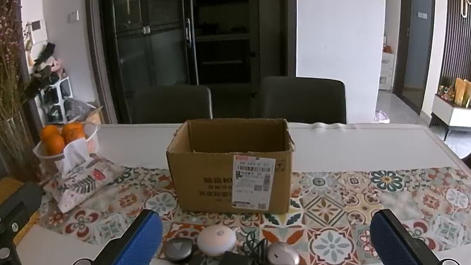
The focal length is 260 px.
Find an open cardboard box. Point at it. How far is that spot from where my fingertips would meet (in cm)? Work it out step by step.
Where the fingertips would meet: at (267, 209), depth ≈ 12.9 cm
Open cardboard box: at (230, 173), depth ≈ 47.0 cm
Forward = object depth - fingertip depth = 47.0 - 12.9 = 34.1 cm
Right of the fingertips ≈ -6.7 cm
Down from the fingertips ≈ 2.7 cm
Straight-line distance = √(forward² + right² + down²) = √(34.1² + (-6.7)² + 2.7²) = 34.9 cm
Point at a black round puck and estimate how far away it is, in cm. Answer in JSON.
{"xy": [178, 249], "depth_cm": 40.6}
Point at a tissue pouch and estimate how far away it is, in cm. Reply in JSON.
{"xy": [82, 181], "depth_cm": 52.8}
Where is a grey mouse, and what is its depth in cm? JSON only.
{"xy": [283, 254], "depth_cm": 40.0}
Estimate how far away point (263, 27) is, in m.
1.745
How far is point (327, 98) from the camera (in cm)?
105.8
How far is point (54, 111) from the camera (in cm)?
162.6
